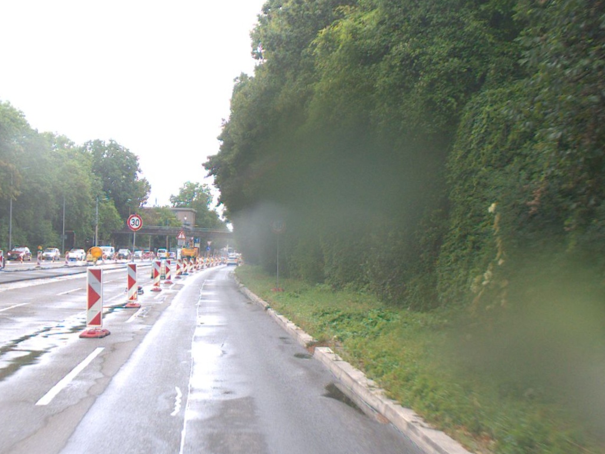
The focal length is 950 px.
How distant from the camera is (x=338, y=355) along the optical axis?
44.4 feet

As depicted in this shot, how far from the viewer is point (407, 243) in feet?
68.9

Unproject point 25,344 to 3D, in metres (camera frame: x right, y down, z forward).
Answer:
(-4.59, 1.86, 15.44)

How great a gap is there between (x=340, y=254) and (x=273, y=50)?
924 cm

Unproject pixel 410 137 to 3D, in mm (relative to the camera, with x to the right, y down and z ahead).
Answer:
(2308, -1820, 20631)

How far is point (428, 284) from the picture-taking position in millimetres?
22406

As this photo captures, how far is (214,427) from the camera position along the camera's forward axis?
834 centimetres

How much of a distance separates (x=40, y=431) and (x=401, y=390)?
3.70 m

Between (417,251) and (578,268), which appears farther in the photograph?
(417,251)

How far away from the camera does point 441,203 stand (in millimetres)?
20589

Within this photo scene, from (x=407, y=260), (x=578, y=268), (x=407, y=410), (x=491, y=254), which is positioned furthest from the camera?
(x=407, y=260)

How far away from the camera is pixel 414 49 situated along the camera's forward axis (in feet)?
67.7

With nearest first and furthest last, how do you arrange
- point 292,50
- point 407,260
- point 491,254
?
point 491,254, point 407,260, point 292,50

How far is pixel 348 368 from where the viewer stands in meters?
12.3

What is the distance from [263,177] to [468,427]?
157ft

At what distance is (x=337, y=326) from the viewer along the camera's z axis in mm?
17744

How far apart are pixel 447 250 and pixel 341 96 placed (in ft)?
18.7

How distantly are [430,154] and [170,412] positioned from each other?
41.9ft

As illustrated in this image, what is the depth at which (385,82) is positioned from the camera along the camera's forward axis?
20.8 meters

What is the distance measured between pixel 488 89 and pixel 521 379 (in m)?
10.7

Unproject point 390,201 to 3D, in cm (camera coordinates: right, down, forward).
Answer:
(196, -55, 2144)

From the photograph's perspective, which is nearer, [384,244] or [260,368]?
[260,368]

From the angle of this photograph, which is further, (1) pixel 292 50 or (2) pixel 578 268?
(1) pixel 292 50
